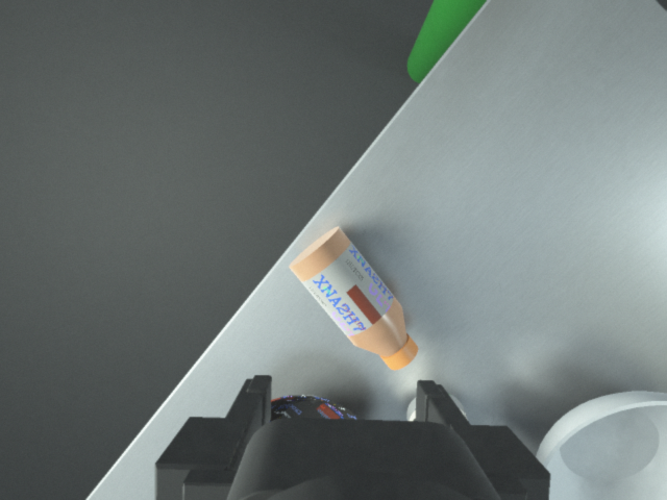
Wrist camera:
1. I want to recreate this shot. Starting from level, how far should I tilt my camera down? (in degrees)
74
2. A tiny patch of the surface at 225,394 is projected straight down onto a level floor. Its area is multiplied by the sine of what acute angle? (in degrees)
90
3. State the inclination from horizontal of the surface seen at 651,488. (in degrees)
37
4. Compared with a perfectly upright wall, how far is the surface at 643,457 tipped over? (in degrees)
90
